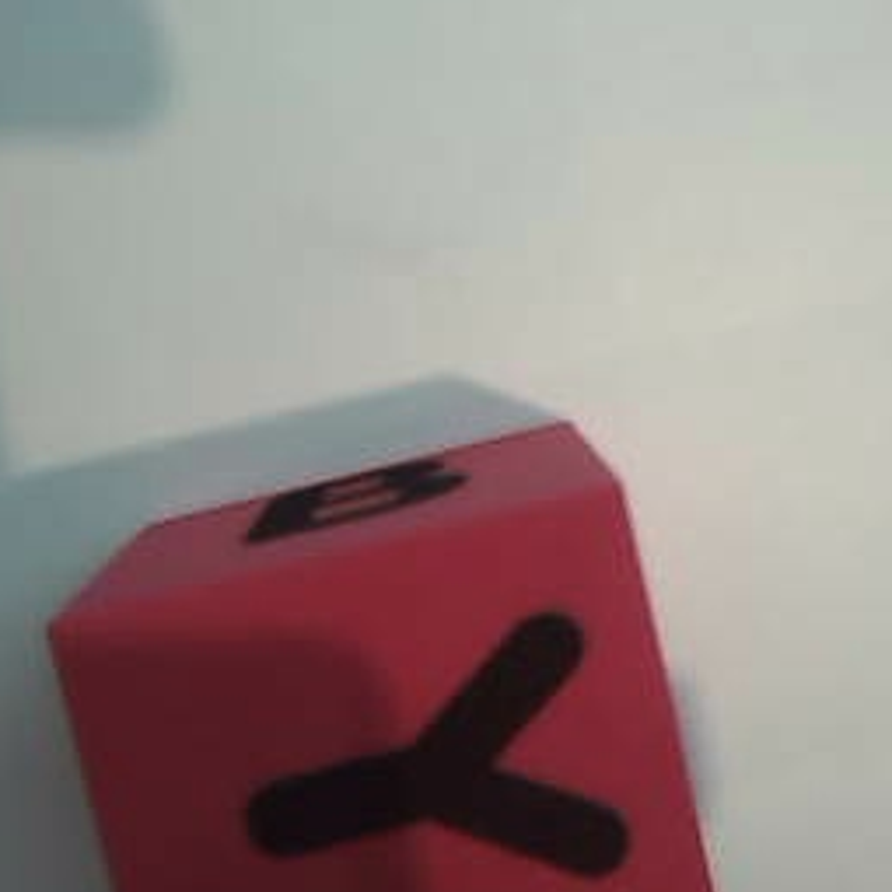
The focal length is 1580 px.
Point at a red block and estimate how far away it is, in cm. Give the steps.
Location: (369, 701)
Edges: (111, 864), (675, 723)
Size in the image = sqrt((675 - 111)^2 + (864 - 723)^2) = 581 px
True size ≈ 4.9 cm
Depth = focal length * true size / size in the image = 1580 * 4.9 / 581 = 13.3 cm
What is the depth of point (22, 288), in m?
0.18
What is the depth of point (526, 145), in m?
0.19
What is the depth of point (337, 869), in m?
0.14
